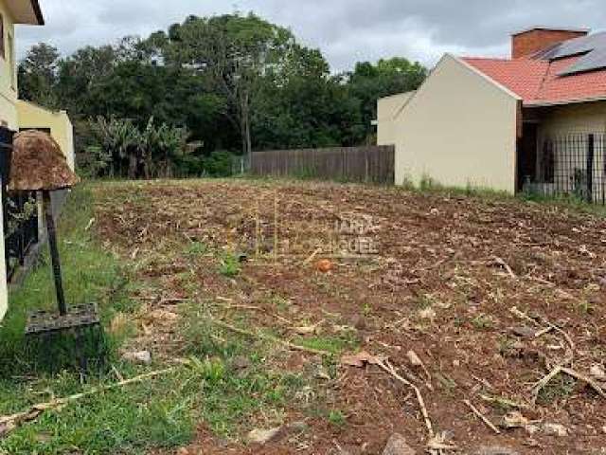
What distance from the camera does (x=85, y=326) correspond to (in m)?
4.81

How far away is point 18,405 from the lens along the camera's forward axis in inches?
170

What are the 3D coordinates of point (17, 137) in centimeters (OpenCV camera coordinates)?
(-203, -64, 526)

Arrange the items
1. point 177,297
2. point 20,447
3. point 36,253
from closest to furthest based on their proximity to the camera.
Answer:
point 20,447, point 177,297, point 36,253

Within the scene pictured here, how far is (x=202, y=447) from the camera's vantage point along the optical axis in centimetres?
388

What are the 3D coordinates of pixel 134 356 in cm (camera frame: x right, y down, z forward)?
(-115, 88, 505)

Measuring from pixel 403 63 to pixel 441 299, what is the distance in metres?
59.9

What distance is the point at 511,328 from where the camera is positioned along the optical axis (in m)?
5.96

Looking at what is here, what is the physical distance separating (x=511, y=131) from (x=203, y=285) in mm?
13912

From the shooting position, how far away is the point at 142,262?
8.33 metres

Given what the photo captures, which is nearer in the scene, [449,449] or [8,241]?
[449,449]

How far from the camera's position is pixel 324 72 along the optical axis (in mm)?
47031

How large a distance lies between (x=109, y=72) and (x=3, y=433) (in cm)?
3759

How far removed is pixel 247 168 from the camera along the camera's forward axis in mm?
33750

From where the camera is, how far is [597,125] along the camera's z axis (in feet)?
59.7

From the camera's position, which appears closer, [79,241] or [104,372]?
[104,372]

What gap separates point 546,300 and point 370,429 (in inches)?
130

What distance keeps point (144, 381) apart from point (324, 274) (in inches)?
137

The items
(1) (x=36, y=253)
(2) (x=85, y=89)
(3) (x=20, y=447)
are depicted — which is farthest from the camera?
(2) (x=85, y=89)

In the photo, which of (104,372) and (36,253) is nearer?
(104,372)

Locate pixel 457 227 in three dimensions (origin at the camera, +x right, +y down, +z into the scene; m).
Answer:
(2.41, -0.01, 11.48)

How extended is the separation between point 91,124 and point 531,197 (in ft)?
57.7

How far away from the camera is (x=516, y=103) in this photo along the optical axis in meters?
18.9
